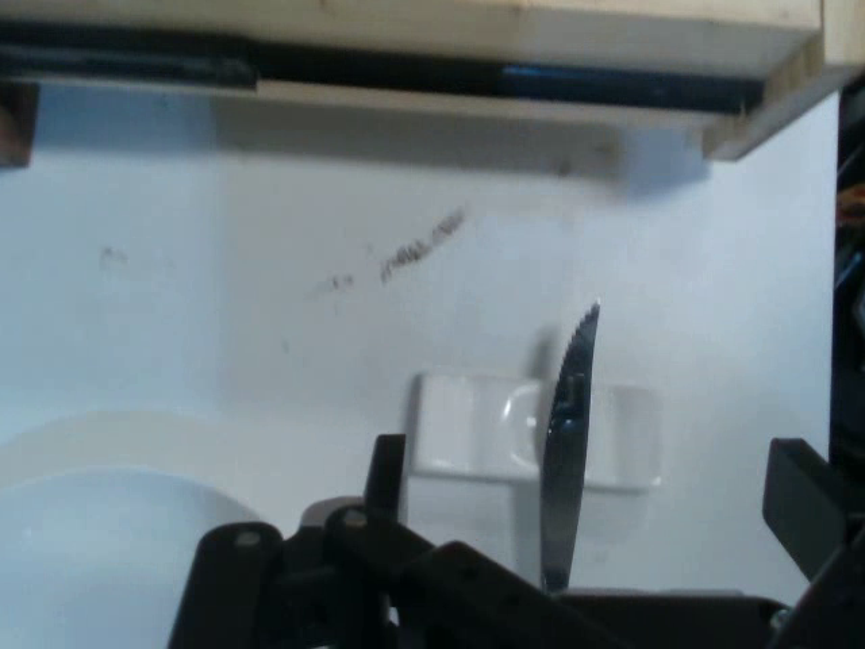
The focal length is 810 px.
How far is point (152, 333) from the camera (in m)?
0.351
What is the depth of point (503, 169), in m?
0.371
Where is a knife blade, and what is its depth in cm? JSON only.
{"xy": [568, 431], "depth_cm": 33.5}
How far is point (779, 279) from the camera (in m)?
0.373
